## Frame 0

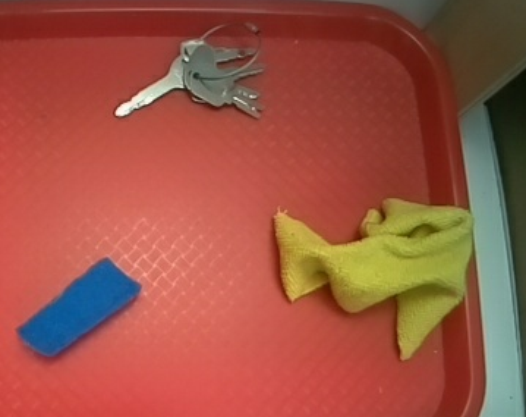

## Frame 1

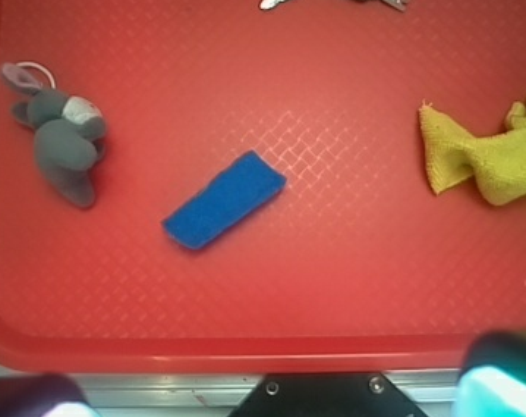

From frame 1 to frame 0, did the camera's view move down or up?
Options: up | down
up
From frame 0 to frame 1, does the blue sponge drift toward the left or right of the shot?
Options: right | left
right
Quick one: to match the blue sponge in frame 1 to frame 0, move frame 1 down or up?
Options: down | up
down
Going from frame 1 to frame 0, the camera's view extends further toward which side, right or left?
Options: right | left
right
